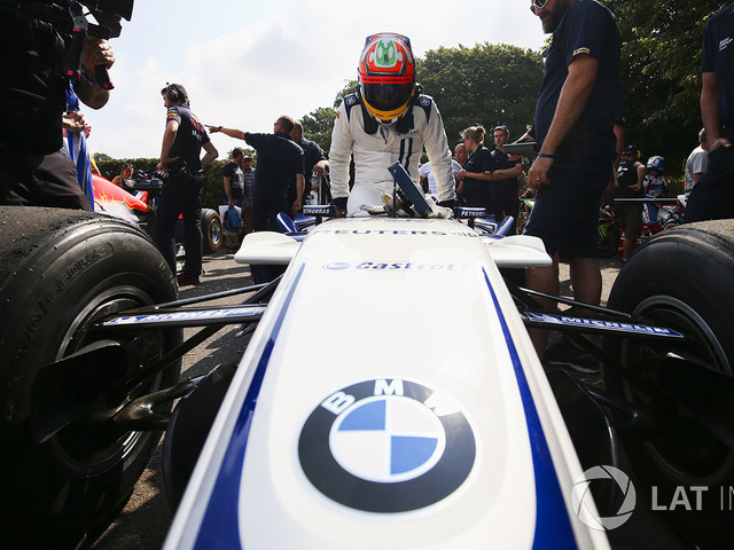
> Measured side to side, is the racing helmet near column 387, row 76 larger than 0.1 metres?
yes
> How far away does the driver sit from the point where this was shot in meters?
2.57
> I'm curious how wide the driver is. Measure in meters.
0.51
> Along its longest axis, how long is the racing helmet near column 387, row 76 in meters?
0.37
